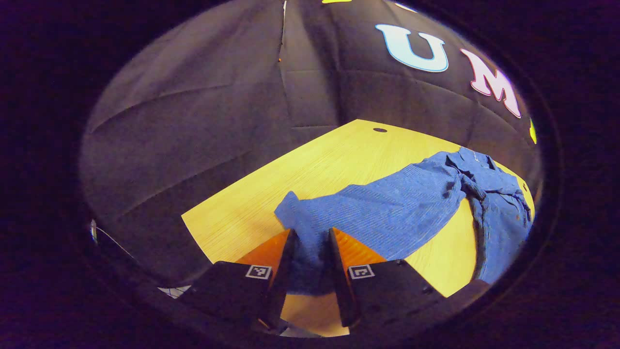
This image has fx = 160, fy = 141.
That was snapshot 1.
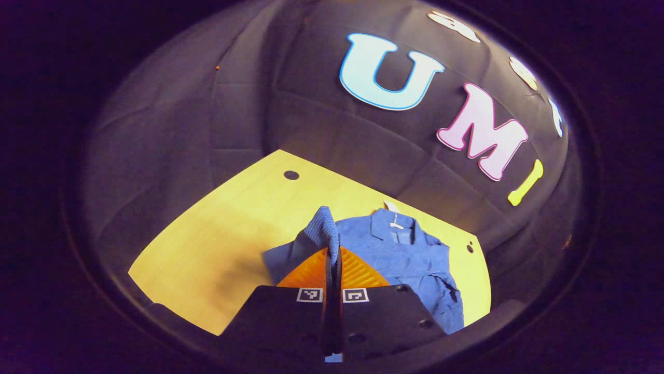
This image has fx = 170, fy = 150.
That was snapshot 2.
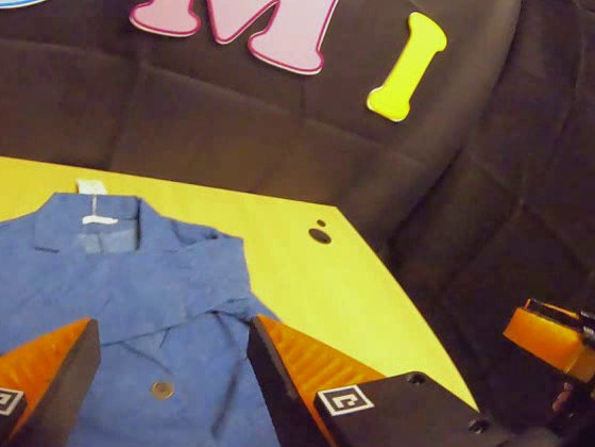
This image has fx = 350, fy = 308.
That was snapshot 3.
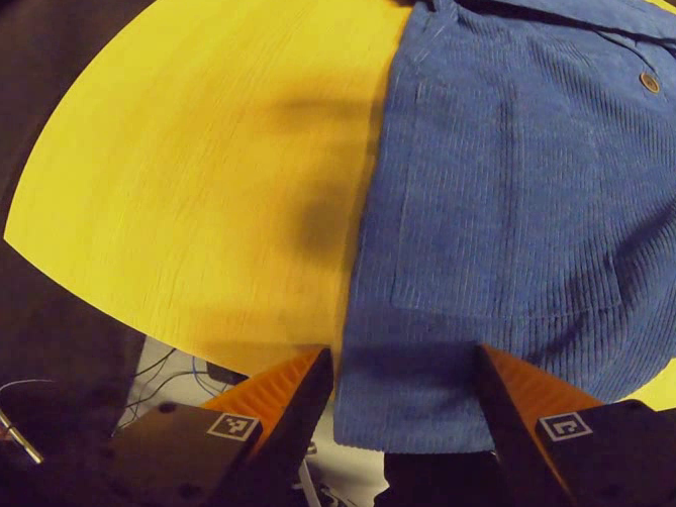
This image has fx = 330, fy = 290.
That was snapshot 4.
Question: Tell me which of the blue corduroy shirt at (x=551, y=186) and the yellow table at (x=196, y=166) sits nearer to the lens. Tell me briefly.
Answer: The blue corduroy shirt is closest.

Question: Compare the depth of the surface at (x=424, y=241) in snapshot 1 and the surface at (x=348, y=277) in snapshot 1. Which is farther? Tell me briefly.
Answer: The surface at (x=424, y=241) in snapshot 1 is farther.

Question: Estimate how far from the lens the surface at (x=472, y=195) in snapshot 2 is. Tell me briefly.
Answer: 511 mm from the camera.

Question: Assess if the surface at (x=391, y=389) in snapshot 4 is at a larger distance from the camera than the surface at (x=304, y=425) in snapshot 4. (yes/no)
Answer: Yes

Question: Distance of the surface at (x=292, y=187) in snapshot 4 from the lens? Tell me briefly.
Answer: Close to 173 mm.

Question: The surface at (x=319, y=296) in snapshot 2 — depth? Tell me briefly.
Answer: Somewhere near 67 mm.

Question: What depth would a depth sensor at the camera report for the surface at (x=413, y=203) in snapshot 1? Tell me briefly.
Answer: 189 mm.

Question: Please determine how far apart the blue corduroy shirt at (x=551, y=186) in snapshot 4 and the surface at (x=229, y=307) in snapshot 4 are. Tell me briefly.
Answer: approx 194 mm

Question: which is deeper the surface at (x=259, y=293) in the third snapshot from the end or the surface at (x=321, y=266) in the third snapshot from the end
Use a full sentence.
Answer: My answer is the surface at (x=321, y=266) in the third snapshot from the end.

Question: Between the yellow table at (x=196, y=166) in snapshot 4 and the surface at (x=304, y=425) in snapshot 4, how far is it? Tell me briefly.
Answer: I'd say 176 mm.

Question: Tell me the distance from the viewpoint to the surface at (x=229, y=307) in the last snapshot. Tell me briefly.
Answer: It's roughly 172 mm from the lens.

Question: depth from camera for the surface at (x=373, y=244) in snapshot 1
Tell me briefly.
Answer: That's 146 mm.

